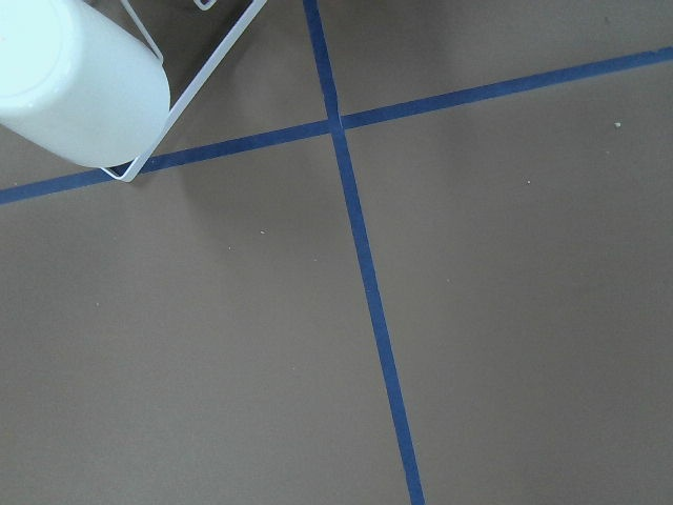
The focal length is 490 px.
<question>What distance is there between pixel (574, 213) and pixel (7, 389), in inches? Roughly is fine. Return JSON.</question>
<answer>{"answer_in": 17}</answer>
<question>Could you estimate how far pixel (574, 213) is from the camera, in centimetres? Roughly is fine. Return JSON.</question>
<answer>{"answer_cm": 35}</answer>
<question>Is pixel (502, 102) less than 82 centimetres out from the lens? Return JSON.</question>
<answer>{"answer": true}</answer>
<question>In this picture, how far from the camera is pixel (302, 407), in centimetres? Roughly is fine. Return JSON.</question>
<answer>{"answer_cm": 35}</answer>
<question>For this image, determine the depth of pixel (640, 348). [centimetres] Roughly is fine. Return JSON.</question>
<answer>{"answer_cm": 36}</answer>
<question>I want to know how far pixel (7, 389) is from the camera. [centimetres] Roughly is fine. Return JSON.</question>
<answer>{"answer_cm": 35}</answer>
